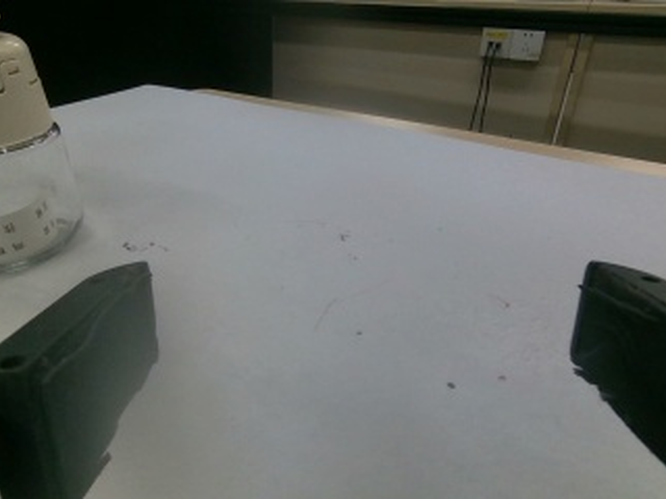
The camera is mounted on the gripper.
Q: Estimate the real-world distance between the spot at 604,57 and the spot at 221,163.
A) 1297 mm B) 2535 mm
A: A
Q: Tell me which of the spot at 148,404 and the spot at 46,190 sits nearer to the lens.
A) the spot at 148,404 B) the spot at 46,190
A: A
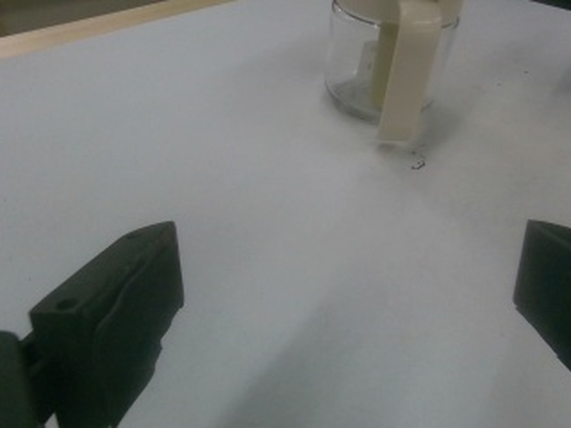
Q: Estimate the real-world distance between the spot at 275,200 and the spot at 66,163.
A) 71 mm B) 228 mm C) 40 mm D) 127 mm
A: D
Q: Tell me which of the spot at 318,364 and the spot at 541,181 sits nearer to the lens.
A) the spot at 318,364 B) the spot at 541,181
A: A
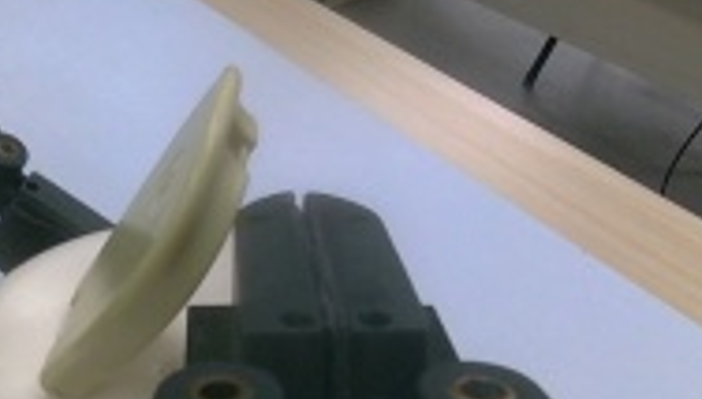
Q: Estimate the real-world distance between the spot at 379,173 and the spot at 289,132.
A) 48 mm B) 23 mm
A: A
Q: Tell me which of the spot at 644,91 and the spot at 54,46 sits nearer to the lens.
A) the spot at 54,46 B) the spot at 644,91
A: A
